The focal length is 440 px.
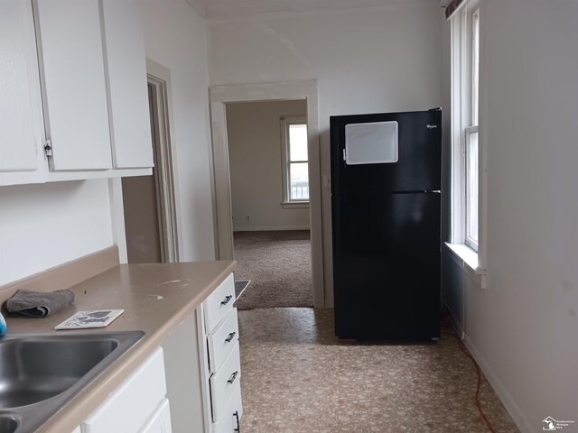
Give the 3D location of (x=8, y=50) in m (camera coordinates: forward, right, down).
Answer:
(1.13, -0.73, -0.43)

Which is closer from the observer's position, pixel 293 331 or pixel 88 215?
pixel 88 215

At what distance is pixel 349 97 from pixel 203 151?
1.27m

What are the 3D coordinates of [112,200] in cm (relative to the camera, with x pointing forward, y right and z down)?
(209, -85, -8)

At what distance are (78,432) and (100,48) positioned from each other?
1271 millimetres

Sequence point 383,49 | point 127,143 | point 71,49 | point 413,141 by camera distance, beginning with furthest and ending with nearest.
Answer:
point 383,49
point 413,141
point 127,143
point 71,49

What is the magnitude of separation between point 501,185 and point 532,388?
92 cm

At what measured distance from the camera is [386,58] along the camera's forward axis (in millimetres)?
3502

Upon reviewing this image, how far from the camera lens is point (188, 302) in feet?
4.78

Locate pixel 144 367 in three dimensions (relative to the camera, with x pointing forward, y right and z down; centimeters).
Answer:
(114, -38, 40)

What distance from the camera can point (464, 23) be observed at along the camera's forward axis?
115 inches

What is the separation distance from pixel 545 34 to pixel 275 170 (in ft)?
21.9

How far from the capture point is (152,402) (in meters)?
1.16

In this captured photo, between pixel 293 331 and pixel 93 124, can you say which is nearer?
pixel 93 124

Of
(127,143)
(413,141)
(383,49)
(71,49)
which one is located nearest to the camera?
(71,49)

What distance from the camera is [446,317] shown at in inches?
134

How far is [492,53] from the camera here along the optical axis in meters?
2.18

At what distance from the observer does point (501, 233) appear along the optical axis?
213 centimetres

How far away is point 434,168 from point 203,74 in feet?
6.54

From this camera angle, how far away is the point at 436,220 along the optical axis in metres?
2.89

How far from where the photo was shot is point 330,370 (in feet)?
8.76

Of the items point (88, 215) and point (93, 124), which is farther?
point (88, 215)

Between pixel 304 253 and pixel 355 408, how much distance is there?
4.12 m
